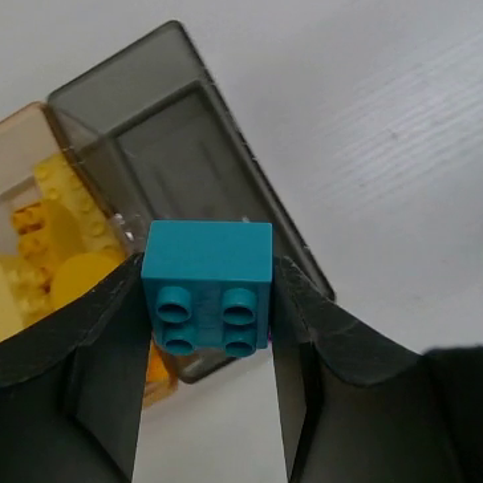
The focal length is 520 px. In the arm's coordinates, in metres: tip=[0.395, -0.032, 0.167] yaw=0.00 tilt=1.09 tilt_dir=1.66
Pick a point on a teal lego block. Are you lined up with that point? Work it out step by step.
Teal lego block: at (206, 275)
Where the gripper would land, going straight down: (209, 265)
Error right in the image ≈ 0.004 m
Error up in the image ≈ -0.004 m
Image right, in the arm's axes = (cos(yaw), sin(yaw)) = (cos(0.00), sin(0.00)) = (1.000, 0.000)
Image up, in the arm's axes = (-sin(yaw), cos(yaw)) = (0.000, 1.000)
Move = error right · image right + error up · image up = 0.004 · (1.000, 0.000) + (-0.004) · (0.000, 1.000) = (0.004, -0.004) m
Target = tip + move = (0.395, -0.032) + (0.004, -0.004) = (0.399, -0.036) m
Length of the move = √(0.004² + (-0.004)²) = 0.006 m
Lined up (within 0.02 m)? 0.006 < 0.02, so yes
